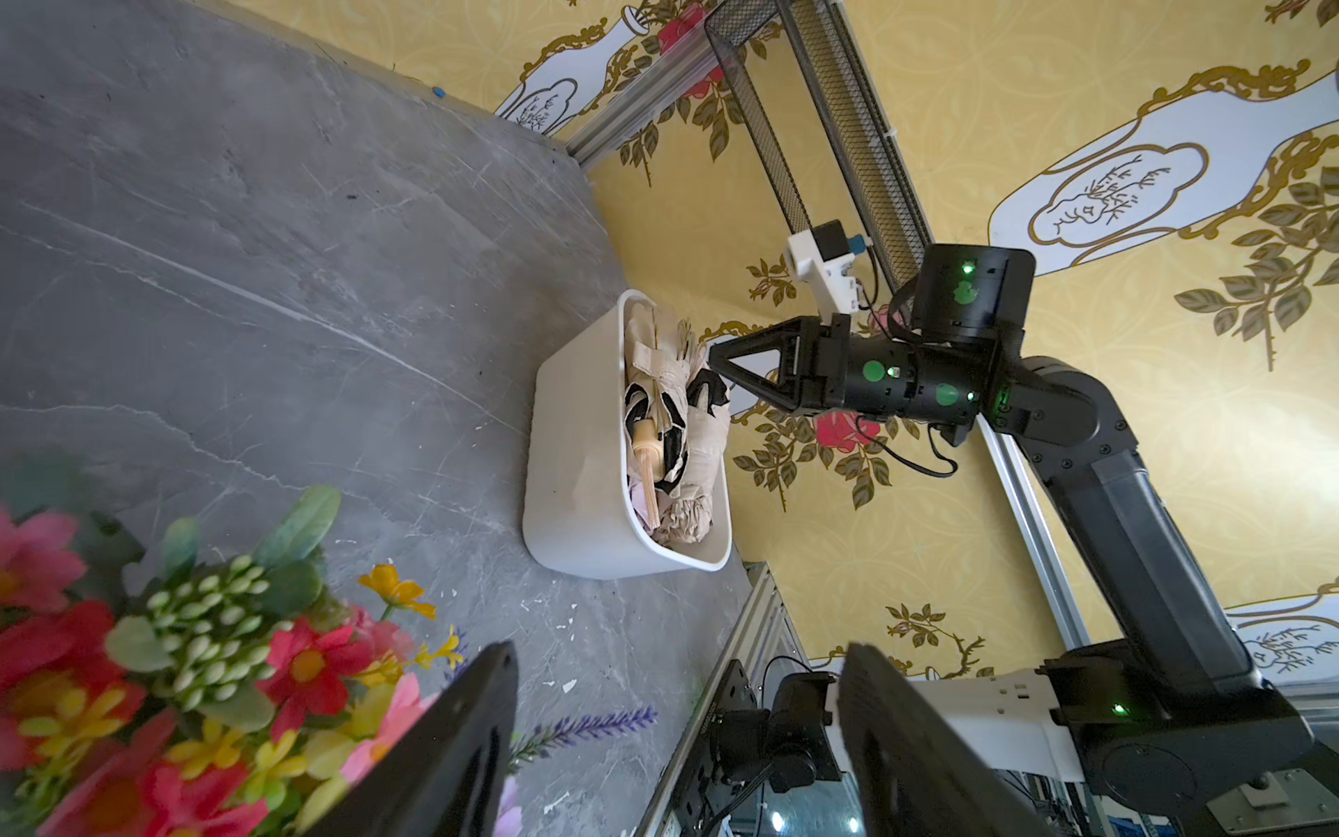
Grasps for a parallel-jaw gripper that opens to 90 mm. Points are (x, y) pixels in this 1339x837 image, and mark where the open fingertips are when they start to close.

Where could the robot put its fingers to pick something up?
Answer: [[559, 691], [568, 776]]

